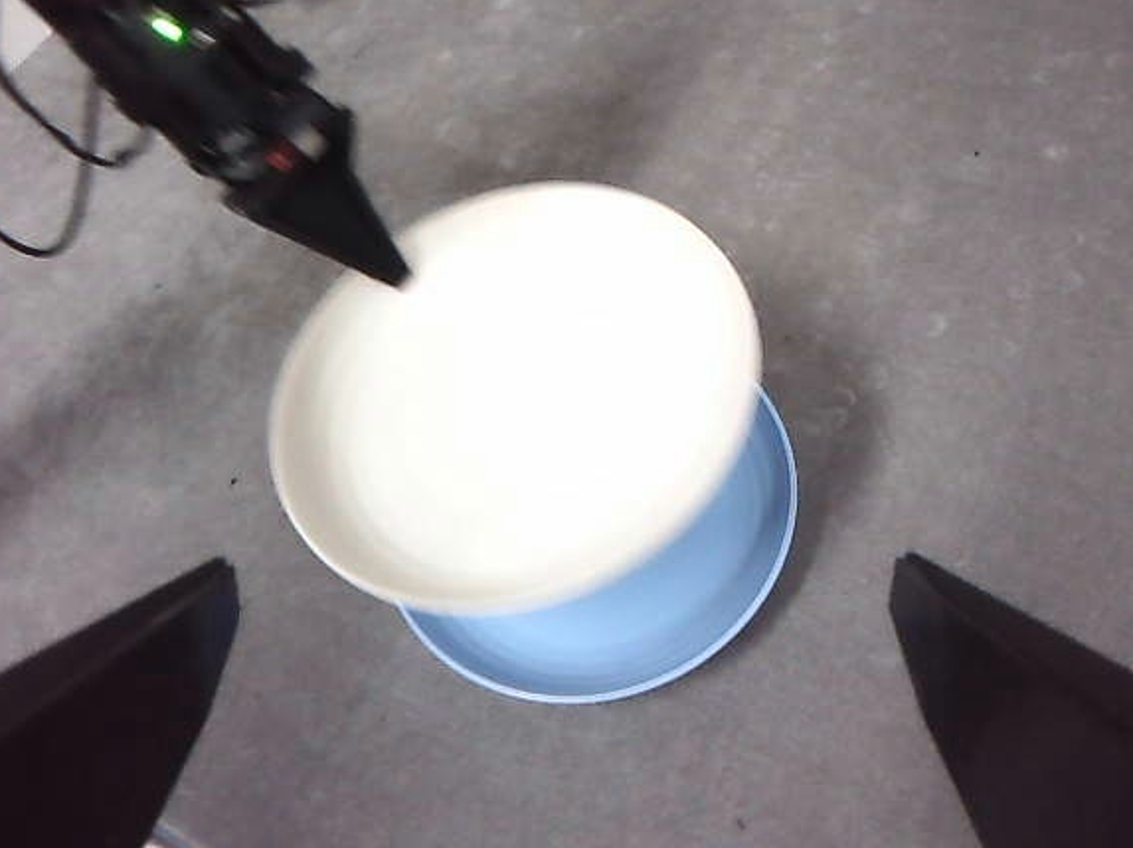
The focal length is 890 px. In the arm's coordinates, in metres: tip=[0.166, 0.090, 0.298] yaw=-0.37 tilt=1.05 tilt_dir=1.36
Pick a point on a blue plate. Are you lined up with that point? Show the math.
Blue plate: pixel (708, 590)
Going straight down, the gripper lands: below the image
Gap right in the image ≈ -0.005 m
Gap up in the image ≈ 0.117 m
Image right, in the arm's axes = (cos(yaw), sin(yaw)) = (cos(-0.37), sin(-0.37)) = (0.932, -0.362)
Image up, in the arm's axes = (-sin(yaw), cos(yaw)) = (0.362, 0.932)
Move = gap right × image right + gap up × image up = -0.005 × (0.932, -0.362) + 0.117 × (0.362, 0.932) = (0.038, 0.111) m
Target = tip + move = (0.166, 0.090) + (0.038, 0.111) = (0.204, 0.201) m
Distance to move = √(0.038² + 0.111²) = 0.117 m
Lined up (within 0.02 m)? 0.117 ≥ 0.02, so no
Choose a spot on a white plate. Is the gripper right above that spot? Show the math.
White plate: pixel (519, 396)
Going straight down, the gripper lands: below the image
Gap right in the image ≈ -0.069 m
Gap up in the image ≈ 0.172 m
Image right, in the arm's axes = (cos(yaw), sin(yaw)) = (cos(-0.37), sin(-0.37)) = (0.932, -0.362)
Image up, in the arm's axes = (-sin(yaw), cos(yaw)) = (0.362, 0.932)
Move = gap right × image right + gap up × image up = -0.069 × (0.932, -0.362) + 0.172 × (0.362, 0.932) = (-0.002, 0.185) m
Target = tip + move = (0.166, 0.090) + (-0.002, 0.185) = (0.164, 0.275) m
Distance to move = √((-0.002)² + 0.185²) = 0.185 m
Lined up (within 0.02 m)? 0.185 ≥ 0.02, so no
